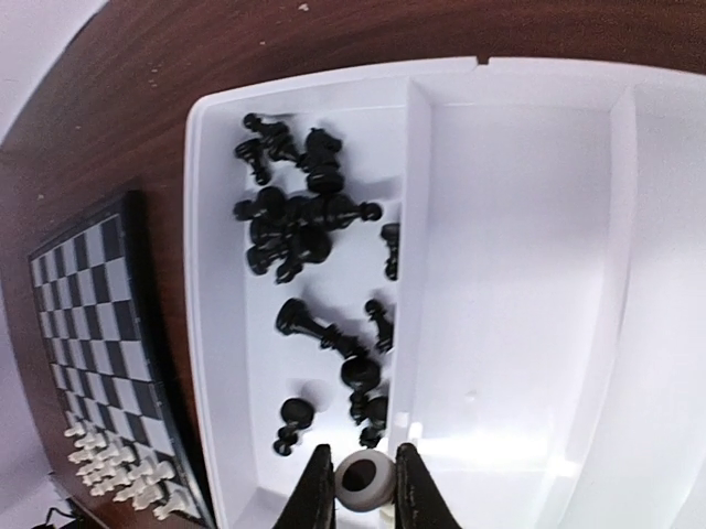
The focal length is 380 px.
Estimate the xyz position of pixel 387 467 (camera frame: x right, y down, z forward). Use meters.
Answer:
(0.007, 0.052, 0.085)

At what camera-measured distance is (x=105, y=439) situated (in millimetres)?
299

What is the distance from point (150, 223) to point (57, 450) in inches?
22.54

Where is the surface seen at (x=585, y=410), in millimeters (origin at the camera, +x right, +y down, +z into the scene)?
(99, 65, 134)

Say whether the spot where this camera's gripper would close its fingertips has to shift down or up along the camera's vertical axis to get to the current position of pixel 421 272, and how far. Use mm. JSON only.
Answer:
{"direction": "up", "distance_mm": 50}

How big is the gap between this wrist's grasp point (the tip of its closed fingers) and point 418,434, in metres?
0.089

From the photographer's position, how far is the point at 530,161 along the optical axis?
13.8 centimetres

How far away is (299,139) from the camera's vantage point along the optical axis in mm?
177

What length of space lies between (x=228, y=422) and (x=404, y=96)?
19.5 cm

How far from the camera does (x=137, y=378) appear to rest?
24.8 cm

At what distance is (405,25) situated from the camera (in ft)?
0.507

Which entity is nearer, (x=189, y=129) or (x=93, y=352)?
(x=189, y=129)

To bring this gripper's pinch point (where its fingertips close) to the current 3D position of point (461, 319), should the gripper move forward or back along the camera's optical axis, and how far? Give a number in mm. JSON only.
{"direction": "forward", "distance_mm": 65}

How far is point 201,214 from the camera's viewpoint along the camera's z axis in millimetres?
170

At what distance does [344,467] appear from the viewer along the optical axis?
88 millimetres

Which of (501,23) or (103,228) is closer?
(501,23)

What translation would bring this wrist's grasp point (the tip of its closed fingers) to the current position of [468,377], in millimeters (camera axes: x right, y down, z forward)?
(48, -3, 66)

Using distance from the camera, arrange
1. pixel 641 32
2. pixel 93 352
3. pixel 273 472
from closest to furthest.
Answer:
pixel 641 32 → pixel 273 472 → pixel 93 352

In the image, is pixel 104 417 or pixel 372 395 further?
pixel 104 417

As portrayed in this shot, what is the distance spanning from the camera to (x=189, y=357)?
23.9 cm

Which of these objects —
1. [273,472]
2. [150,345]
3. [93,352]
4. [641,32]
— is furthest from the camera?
[93,352]

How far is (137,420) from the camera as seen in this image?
25.9 centimetres

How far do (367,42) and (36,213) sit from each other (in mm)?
468

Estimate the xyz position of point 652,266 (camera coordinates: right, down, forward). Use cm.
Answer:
(12.0, 0.2, 12.0)

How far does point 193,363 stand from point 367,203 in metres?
0.120

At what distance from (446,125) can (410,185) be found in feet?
0.125

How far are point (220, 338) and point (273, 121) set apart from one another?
0.117 meters
